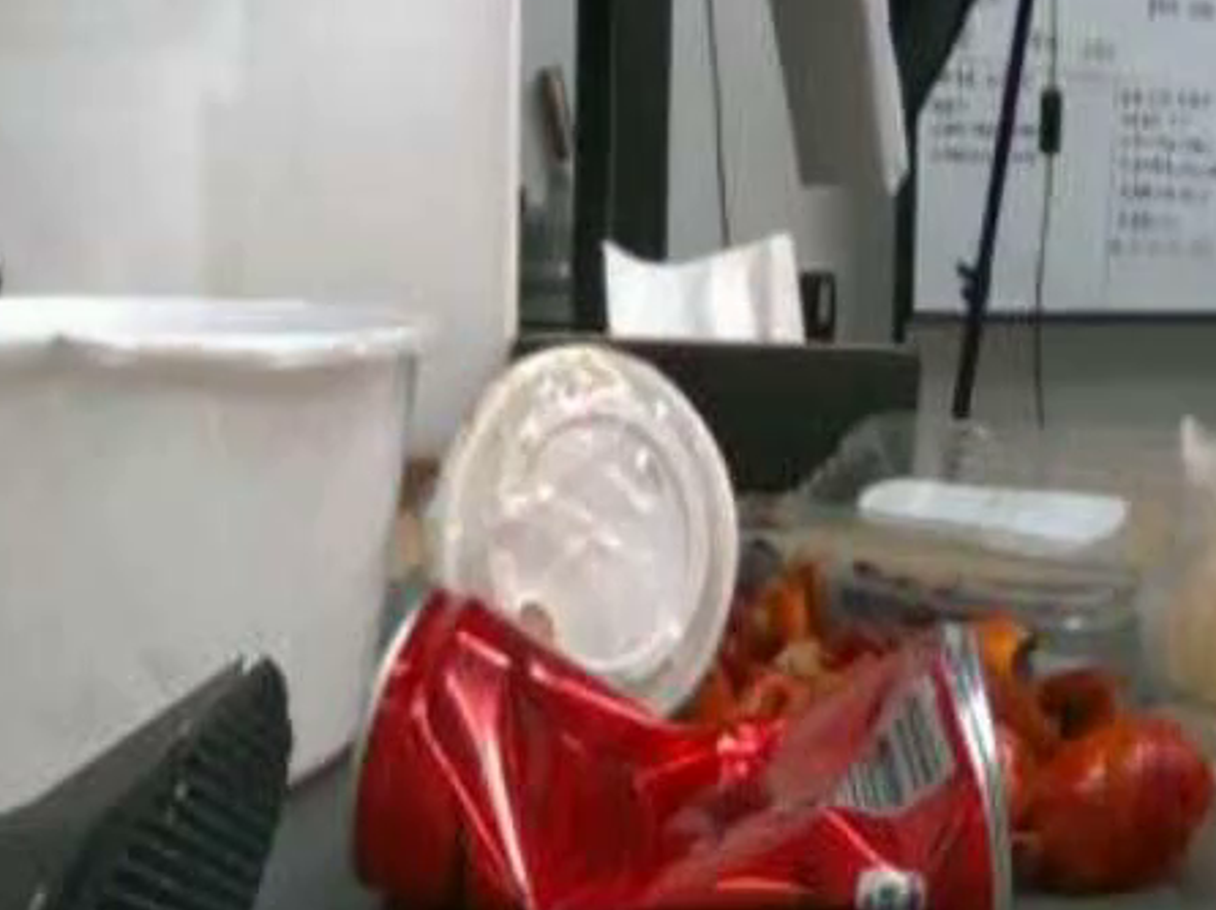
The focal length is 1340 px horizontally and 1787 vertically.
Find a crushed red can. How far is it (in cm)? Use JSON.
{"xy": [522, 799], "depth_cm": 26.8}
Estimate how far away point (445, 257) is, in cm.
76.0
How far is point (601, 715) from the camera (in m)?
0.29
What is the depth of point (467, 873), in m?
0.26
